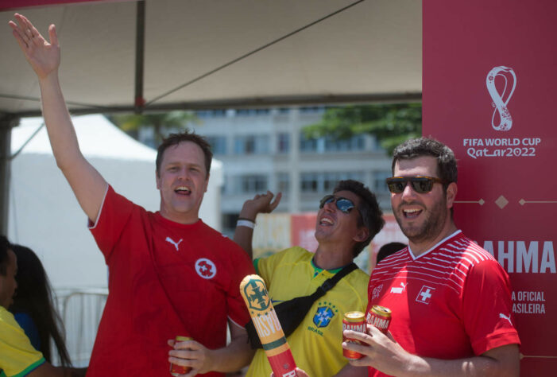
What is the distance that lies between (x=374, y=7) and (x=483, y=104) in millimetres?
1809

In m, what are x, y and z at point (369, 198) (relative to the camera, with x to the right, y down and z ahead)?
(0.55, 0.06, 3.20)

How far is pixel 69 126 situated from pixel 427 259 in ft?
5.51

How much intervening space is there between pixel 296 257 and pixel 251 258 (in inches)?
11.2

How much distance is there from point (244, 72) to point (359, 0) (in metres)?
2.29

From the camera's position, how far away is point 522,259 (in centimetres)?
248

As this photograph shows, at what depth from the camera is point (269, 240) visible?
1405 centimetres

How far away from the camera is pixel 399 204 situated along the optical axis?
89.0 inches

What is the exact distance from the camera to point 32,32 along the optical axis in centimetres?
240

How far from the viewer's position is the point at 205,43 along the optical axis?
4.97 meters

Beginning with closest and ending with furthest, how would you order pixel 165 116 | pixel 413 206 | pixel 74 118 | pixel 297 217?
pixel 413 206 → pixel 74 118 → pixel 297 217 → pixel 165 116

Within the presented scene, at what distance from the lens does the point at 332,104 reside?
251 inches

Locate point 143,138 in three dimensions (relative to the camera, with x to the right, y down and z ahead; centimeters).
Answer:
(-1094, -402, 4288)

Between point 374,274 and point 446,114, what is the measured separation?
86cm

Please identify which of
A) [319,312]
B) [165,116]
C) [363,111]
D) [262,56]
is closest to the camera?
[319,312]

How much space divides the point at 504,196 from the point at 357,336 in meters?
1.17

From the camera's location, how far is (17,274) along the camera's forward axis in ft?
10.9

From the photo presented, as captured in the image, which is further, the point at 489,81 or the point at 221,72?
the point at 221,72

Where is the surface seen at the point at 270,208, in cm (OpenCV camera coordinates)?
(-6, 14, 367)

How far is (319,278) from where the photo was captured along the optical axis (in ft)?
9.26

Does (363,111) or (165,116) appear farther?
(165,116)

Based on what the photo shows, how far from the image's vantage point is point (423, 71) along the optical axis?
2.64 meters

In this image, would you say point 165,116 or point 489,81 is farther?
point 165,116
